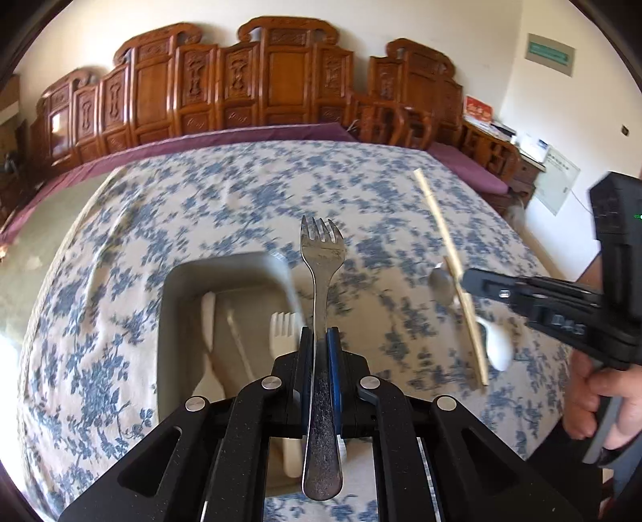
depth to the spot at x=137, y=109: 79 centimeters
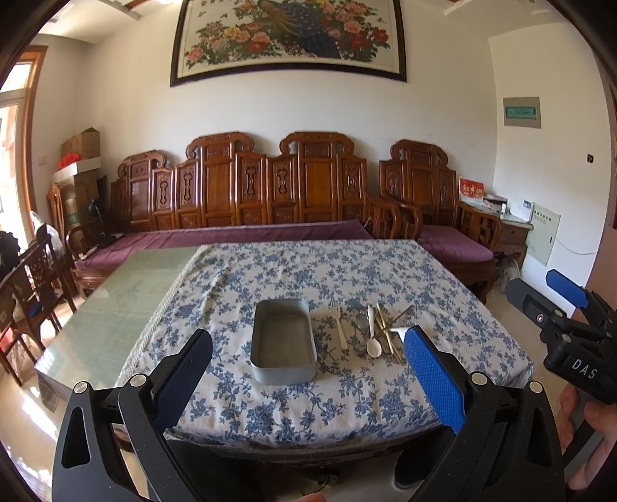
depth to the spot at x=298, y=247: 96 centimeters
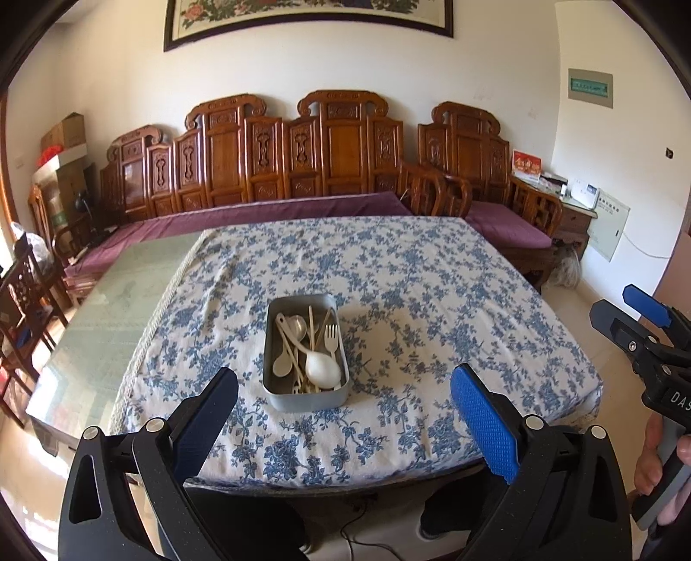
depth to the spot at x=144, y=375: 38 centimeters
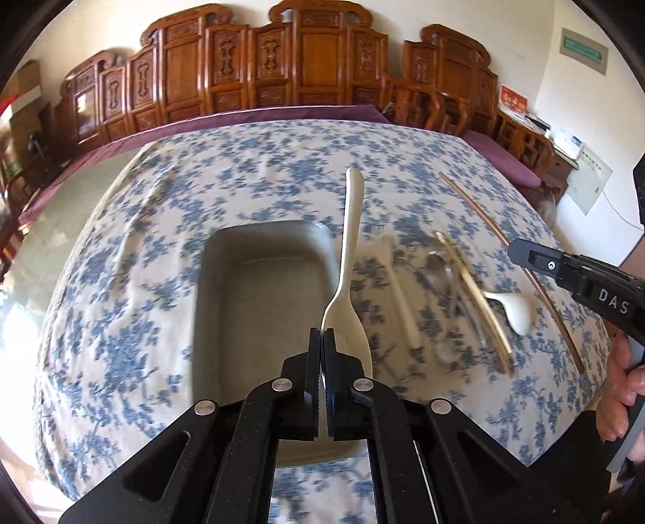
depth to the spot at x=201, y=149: 45 centimeters
